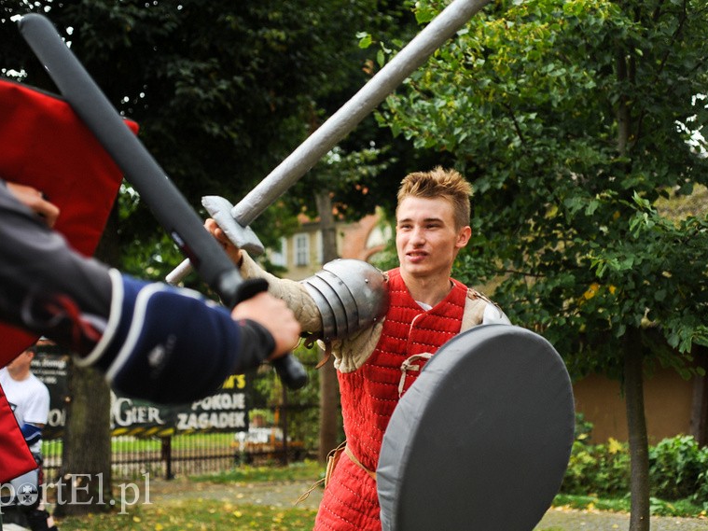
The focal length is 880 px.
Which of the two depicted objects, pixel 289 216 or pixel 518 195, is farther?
pixel 289 216

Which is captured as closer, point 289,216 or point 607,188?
point 607,188

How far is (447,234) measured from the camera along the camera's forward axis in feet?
10.5

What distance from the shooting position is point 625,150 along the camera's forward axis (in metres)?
5.24

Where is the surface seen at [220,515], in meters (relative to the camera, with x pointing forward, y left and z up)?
(9.07, 1.37, -2.57)

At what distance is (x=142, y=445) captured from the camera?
13240mm

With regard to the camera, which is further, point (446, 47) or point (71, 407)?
point (71, 407)

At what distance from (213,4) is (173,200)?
23.0 ft

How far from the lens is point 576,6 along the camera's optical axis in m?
4.66

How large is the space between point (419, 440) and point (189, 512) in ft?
24.0

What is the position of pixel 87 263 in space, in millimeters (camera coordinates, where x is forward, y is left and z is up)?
(1387, 418, 3)

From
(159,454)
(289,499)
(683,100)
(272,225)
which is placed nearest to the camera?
(683,100)

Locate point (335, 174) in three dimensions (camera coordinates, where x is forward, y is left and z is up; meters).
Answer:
(10.67, 0.23, 1.11)

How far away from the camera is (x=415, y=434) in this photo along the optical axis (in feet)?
8.37

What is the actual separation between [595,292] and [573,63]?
53.7 inches

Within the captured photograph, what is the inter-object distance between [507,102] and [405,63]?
278cm

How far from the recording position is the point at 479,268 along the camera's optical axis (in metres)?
5.32

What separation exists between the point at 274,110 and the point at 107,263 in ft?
7.75

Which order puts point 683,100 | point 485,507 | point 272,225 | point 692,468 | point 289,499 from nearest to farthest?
point 485,507 < point 683,100 < point 692,468 < point 289,499 < point 272,225

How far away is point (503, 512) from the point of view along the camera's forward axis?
2848 millimetres

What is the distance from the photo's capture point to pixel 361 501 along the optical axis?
3.02 metres

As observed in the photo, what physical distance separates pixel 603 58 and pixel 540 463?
2.94 m

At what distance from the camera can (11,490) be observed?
231 inches
